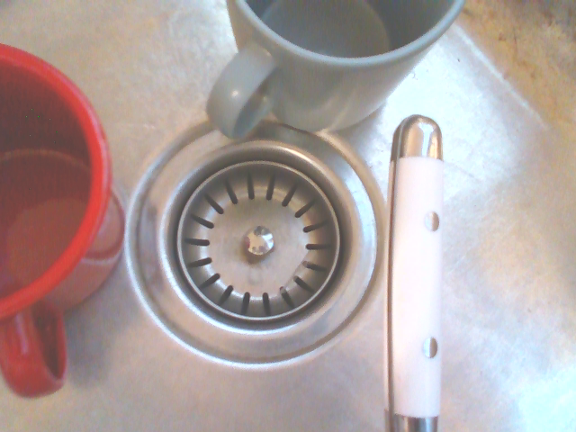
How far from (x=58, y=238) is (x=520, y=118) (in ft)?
0.76

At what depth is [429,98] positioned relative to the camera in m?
0.27

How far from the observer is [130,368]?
245 millimetres

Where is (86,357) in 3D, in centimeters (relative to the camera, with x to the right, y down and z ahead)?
(-9.0, 6.5, 24.5)

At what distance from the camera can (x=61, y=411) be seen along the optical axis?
0.789 feet

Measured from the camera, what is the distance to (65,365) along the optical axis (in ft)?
0.70

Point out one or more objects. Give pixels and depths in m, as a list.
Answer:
- round drain strainer (258, 240): 0.275 m

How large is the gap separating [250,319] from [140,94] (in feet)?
0.40

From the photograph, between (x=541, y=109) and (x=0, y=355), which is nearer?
(x=0, y=355)

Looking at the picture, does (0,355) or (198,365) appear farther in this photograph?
(198,365)

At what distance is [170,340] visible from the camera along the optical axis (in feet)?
0.81

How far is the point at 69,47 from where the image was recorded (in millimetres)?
274

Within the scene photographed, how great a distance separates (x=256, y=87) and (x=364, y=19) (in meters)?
0.11

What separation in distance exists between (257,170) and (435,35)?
117 mm

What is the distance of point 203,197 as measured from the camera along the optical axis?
10.76 inches

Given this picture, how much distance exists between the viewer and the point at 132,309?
9.84 inches

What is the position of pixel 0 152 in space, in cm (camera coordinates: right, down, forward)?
(-13.5, -2.8, 25.7)
